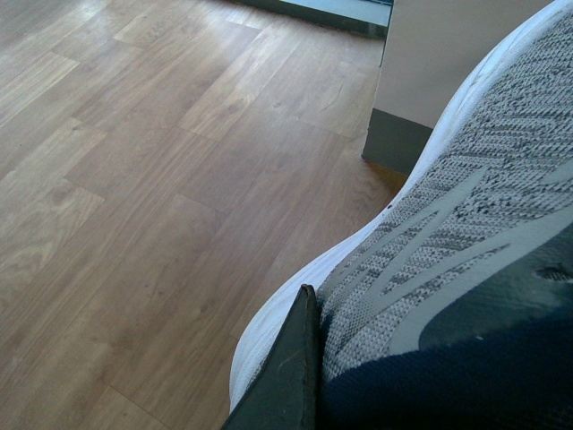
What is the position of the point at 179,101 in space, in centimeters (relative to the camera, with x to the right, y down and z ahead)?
(-23.0, -25.6, 77.1)

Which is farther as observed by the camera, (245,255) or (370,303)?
(245,255)

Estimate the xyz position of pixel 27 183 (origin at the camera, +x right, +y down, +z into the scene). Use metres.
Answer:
(-0.494, -0.070, 0.677)

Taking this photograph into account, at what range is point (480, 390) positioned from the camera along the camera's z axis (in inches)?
2.25

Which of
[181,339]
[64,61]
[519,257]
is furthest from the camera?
[64,61]

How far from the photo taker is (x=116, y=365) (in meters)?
0.497

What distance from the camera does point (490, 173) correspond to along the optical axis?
0.084 m

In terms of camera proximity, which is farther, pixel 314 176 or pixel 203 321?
pixel 314 176

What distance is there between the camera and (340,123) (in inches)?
28.00

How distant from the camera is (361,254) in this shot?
0.326 feet

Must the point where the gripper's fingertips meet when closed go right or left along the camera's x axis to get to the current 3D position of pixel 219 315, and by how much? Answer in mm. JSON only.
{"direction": "left", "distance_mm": 105}

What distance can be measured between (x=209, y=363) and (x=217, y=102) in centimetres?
52.6

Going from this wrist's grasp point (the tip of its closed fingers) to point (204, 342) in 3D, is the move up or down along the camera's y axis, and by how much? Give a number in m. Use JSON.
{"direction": "down", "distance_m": 0.152}

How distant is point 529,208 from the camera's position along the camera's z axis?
0.221 ft

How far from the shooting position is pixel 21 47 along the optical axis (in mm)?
927

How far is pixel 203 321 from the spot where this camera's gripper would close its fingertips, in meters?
0.453

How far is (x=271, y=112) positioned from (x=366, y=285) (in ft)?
2.295

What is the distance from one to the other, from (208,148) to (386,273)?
2.152 feet

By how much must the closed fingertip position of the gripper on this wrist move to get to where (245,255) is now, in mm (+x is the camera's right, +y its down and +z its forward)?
(-72, 35, 464)

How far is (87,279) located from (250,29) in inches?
27.65

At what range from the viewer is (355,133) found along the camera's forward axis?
0.694 m

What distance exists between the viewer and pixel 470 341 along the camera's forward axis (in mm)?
57

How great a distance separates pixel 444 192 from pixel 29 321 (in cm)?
63.7

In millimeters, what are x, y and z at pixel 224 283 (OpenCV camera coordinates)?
(-94, 97, 544)

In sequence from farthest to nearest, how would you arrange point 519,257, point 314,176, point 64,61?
1. point 64,61
2. point 314,176
3. point 519,257

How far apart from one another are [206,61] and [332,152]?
16.11 inches

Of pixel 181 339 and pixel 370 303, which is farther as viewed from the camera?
pixel 181 339
